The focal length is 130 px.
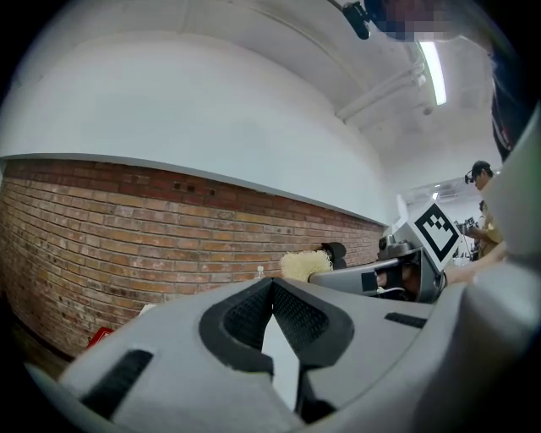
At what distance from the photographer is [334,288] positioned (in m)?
0.121

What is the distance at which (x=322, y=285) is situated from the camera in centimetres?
13.0

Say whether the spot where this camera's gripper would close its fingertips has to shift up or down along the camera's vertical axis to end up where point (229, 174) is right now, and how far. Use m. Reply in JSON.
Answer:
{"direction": "up", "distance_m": 0.253}

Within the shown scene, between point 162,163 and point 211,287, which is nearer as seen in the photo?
point 162,163

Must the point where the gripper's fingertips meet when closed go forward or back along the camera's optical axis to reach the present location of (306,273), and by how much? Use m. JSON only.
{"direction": "forward", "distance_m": 0.038}

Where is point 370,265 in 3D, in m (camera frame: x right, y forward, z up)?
(0.104, 0.107, -0.051)

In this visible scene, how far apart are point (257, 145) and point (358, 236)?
162.8cm

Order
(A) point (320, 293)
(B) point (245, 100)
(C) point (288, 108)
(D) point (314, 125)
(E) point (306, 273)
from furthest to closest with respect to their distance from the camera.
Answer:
(D) point (314, 125), (C) point (288, 108), (B) point (245, 100), (E) point (306, 273), (A) point (320, 293)

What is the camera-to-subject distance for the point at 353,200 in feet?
3.997

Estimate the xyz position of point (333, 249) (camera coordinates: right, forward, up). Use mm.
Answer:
(473, 882, -250)

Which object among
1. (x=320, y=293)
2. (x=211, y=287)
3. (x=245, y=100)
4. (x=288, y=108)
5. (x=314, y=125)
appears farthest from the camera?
(x=314, y=125)

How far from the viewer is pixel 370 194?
154.6cm

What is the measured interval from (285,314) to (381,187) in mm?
2986

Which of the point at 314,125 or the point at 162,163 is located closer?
the point at 162,163

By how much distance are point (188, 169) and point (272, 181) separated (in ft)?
1.445

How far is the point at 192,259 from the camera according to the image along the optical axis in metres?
0.574

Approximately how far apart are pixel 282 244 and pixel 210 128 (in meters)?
0.827

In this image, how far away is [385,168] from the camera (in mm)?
2553

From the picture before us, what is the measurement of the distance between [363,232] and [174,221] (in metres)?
2.112

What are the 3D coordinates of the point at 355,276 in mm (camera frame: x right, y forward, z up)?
(89, 111, -63)

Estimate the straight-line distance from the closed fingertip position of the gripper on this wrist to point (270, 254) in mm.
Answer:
719

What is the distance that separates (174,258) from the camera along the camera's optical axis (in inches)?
20.90

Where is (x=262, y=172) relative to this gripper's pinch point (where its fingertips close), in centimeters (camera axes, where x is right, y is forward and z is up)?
(-4.9, 57.6, 28.9)

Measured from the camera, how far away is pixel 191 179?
618 mm

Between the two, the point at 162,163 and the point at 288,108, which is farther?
the point at 288,108

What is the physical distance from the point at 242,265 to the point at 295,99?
1.510m

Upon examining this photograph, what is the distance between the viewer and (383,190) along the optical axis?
6.786ft
